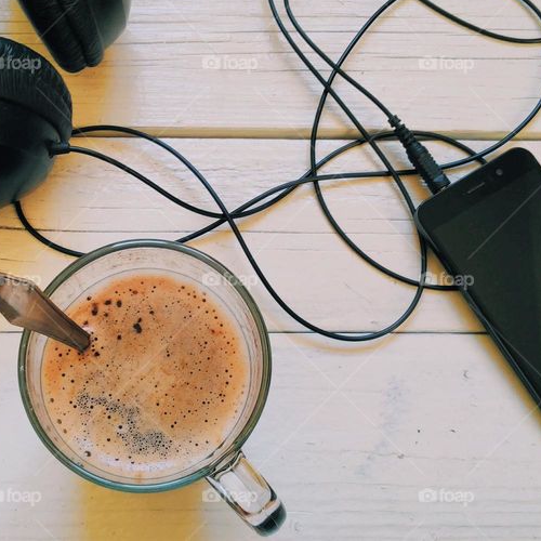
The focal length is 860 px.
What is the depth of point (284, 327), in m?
0.389
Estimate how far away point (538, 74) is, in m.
0.410
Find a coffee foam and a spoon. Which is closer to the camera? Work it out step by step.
Coffee foam: pixel (147, 377), depth ~ 34.8 cm
Spoon: pixel (34, 309), depth ~ 29.4 cm
Comparison: 29.4 < 34.8
Closer to the camera: spoon
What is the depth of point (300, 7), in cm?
41.2
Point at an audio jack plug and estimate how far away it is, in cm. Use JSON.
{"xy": [420, 157], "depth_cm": 38.9}
